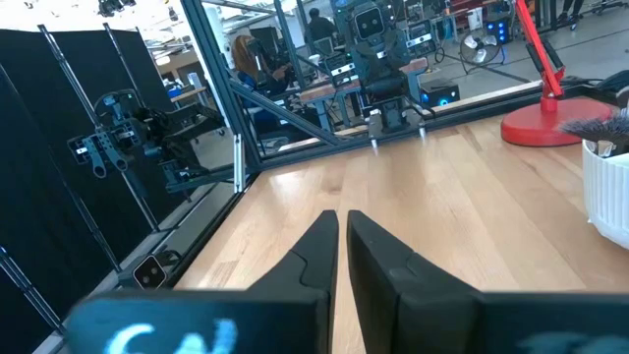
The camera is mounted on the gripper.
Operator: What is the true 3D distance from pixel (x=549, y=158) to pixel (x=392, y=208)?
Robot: about 248 millimetres
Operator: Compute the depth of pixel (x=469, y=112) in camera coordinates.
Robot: about 739 millimetres
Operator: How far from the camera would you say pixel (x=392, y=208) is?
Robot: about 476 millimetres
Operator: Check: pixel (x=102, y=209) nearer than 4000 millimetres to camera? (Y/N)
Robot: Y
